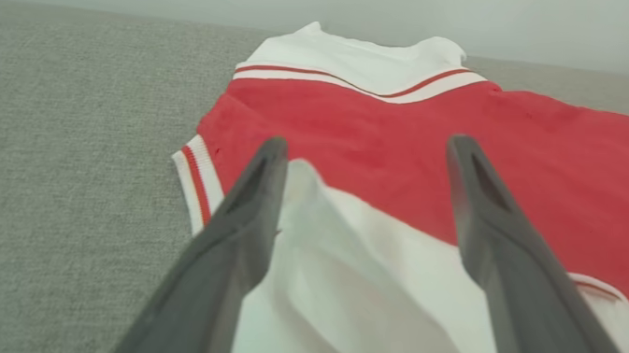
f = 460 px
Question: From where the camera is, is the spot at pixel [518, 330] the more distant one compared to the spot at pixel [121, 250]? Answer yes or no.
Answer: No

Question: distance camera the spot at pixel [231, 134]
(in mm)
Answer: 211

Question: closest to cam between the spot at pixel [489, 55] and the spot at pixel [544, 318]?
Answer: spot at pixel [544, 318]

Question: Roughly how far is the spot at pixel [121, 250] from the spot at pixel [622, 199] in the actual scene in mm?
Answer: 247

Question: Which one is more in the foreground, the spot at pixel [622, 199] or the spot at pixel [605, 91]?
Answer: spot at pixel [622, 199]

